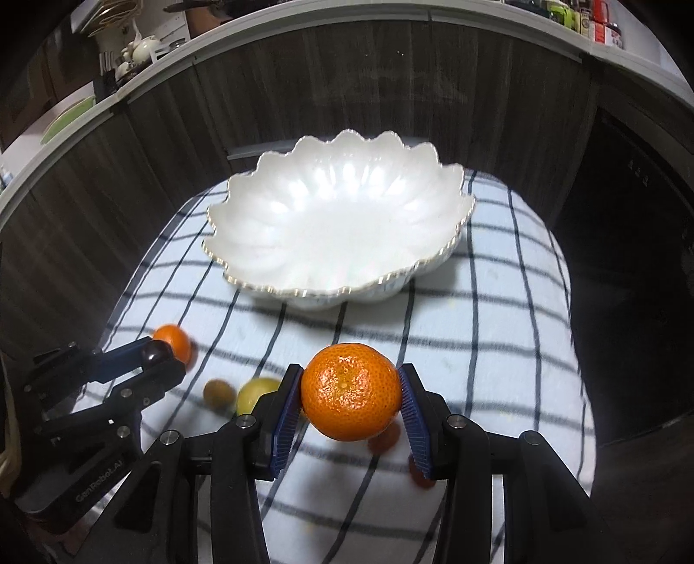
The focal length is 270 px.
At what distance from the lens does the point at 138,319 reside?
0.863ft

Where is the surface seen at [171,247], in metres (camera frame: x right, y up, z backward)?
(-0.269, 0.078, -0.331)

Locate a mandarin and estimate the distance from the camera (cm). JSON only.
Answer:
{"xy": [350, 391], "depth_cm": 9.4}

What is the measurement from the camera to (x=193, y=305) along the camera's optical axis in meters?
0.267

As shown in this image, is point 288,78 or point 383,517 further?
point 288,78

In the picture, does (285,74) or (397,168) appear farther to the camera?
(285,74)

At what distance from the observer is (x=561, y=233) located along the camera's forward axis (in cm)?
54.9

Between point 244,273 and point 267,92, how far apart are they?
0.558m

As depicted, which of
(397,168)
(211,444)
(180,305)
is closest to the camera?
(211,444)

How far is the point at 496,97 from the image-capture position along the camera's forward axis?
393 millimetres

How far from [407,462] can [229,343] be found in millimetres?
190

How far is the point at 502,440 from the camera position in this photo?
6.3 cm

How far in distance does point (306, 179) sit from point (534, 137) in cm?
55.1

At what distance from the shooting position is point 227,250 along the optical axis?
0.821 ft

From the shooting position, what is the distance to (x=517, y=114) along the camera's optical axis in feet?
1.337

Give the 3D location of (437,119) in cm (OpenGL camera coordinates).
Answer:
(19.8, 41.0, -48.8)

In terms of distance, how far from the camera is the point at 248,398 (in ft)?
0.544

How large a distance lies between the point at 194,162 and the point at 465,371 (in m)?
0.935
